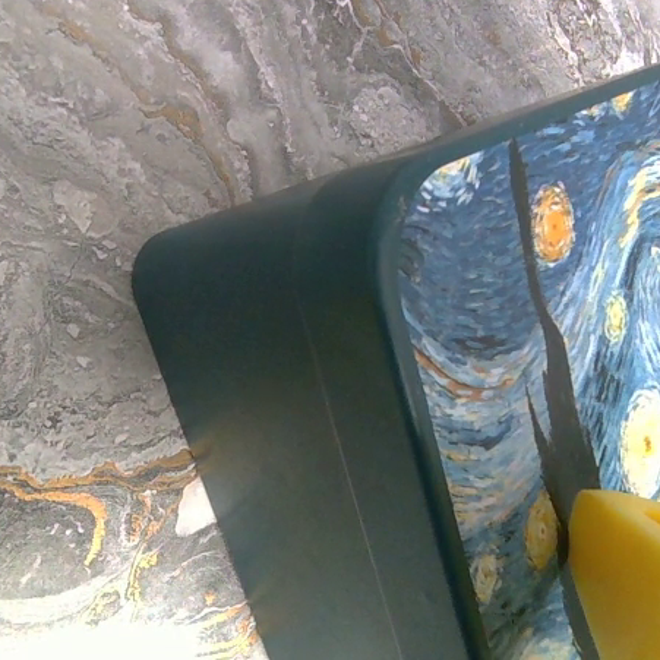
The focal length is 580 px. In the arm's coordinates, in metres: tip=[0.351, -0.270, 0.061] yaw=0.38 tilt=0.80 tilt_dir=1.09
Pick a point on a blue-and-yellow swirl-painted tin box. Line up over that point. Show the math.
Blue-and-yellow swirl-painted tin box: at (423, 344)
Spot straight below the gripper: (150, 472)
Offset right in the image: about -0.001 m
Offset up in the image: about 0.030 m
Image right, in the arm's axes = (cos(yaw), sin(yaw)) = (cos(0.38), sin(0.38)) = (0.929, 0.371)
Image up, in the arm's axes = (-sin(yaw), cos(yaw)) = (-0.371, 0.929)
Move = offset right * image right + offset up * image up = -0.001 * (0.929, 0.371) + 0.030 * (-0.371, 0.929) = (-0.012, 0.027) m
Target = tip + move = (0.351, -0.270) + (-0.012, 0.027) = (0.339, -0.243) m
Length of the move = sqrt((-0.012)^2 + 0.027^2) = 0.030 m
Lined up already (within 0.02 m)? 0.030 >= 0.02, so no
